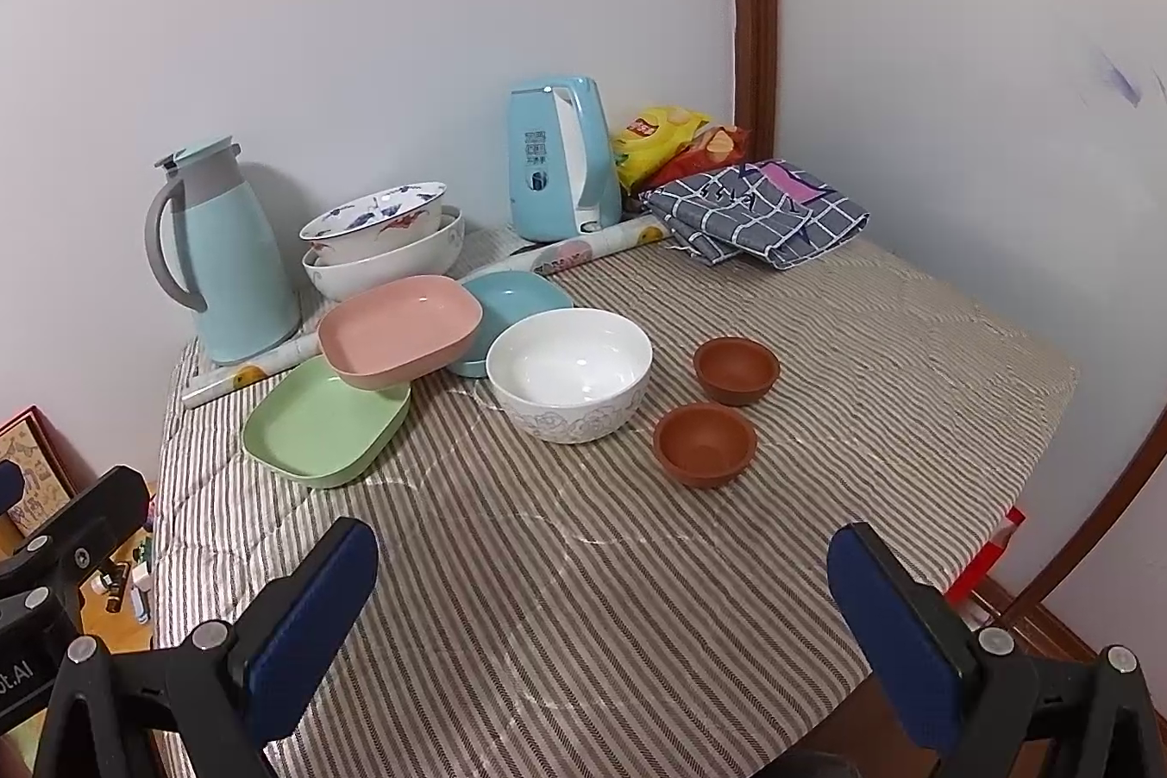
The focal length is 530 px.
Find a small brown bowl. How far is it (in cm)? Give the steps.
Position in the image: (704, 444)
Opposite edges: (653, 445), (756, 445)
Size in the image = 756 − 653 = 103 px
True size ≈ 7.3 cm
Distance from the camera = focal length × true size / size in the image = 530 × 7.3 / 103 = 37.6 cm
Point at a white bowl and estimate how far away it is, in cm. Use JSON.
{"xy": [570, 373], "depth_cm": 43.0}
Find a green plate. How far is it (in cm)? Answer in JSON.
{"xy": [316, 429], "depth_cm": 41.4}
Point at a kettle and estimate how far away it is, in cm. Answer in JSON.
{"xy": [229, 277], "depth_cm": 45.0}
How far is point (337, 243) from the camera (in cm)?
48.5
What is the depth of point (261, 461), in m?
0.351
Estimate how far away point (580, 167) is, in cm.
60.3
